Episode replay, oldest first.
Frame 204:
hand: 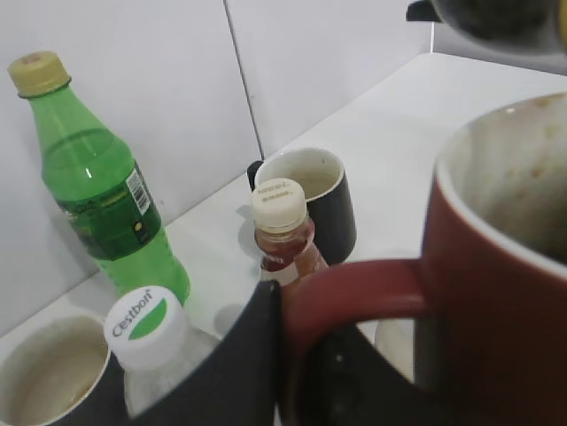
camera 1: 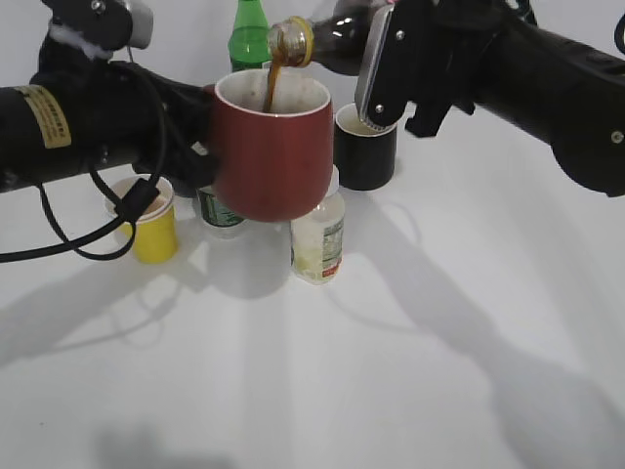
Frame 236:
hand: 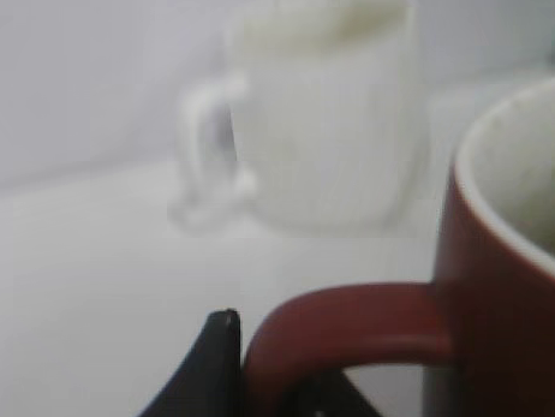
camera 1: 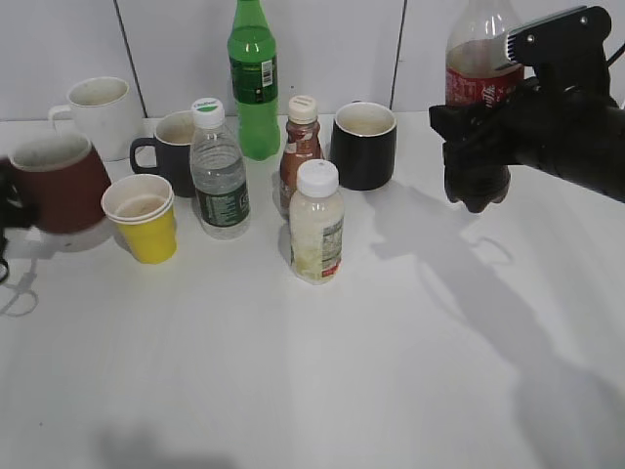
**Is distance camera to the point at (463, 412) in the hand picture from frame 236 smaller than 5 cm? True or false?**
False.

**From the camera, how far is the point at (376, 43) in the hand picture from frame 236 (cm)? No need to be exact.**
22

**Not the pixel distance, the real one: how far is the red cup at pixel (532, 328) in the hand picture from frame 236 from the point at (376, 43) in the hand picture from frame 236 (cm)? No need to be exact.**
17

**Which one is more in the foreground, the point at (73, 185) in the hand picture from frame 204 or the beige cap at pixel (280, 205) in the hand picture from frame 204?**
beige cap at pixel (280, 205) in the hand picture from frame 204

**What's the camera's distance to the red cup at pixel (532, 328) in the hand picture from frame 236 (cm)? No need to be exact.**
7

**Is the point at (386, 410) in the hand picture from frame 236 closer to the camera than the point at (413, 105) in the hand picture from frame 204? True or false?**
True.

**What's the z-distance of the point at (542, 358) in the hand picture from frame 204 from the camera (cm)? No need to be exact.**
6

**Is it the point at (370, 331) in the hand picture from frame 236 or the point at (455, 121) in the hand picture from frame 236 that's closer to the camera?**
point at (370, 331) in the hand picture from frame 236

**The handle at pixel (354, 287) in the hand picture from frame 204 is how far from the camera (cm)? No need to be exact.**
8

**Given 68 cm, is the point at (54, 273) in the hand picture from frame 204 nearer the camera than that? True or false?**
True.

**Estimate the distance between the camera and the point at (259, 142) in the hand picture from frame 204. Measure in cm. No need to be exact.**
55

